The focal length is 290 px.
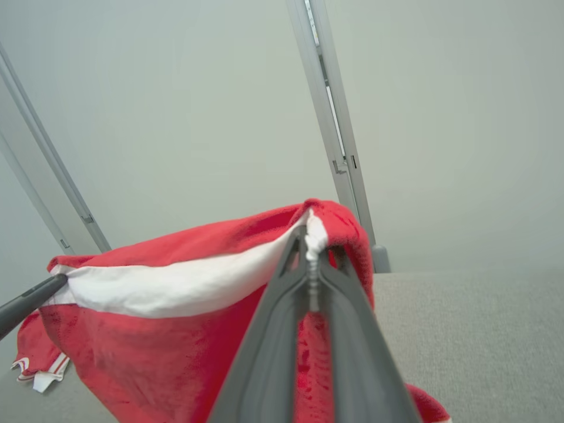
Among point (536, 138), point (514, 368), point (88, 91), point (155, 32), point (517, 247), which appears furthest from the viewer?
point (88, 91)

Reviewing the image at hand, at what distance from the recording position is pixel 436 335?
1.010 ft

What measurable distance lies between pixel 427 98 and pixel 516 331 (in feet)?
1.521

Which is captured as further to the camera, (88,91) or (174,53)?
(88,91)

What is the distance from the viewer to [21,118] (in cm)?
97.8

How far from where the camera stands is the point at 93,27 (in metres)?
0.781

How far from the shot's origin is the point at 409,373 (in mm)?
276

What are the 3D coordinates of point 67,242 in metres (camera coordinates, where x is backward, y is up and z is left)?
(-1.049, -0.108, 0.744)

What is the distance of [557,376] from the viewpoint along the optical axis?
0.227 metres

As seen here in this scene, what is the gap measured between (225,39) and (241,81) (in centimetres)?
9.4

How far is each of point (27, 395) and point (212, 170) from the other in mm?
581

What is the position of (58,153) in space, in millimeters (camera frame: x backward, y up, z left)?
(-1035, 199, 767)

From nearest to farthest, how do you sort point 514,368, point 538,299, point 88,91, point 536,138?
point 514,368 → point 538,299 → point 536,138 → point 88,91

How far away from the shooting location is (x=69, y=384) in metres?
0.437

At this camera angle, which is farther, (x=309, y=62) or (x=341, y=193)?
(x=341, y=193)

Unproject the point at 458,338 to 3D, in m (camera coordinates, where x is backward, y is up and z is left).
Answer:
(-0.296, -0.137, -0.191)

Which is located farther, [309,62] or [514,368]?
[309,62]

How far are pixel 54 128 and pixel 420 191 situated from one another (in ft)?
3.780

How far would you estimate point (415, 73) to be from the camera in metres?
0.560

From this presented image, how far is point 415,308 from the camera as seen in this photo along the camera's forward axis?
35.9 cm

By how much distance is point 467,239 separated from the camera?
2.144ft

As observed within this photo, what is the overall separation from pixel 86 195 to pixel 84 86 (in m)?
0.388

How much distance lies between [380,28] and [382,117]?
6.73 inches
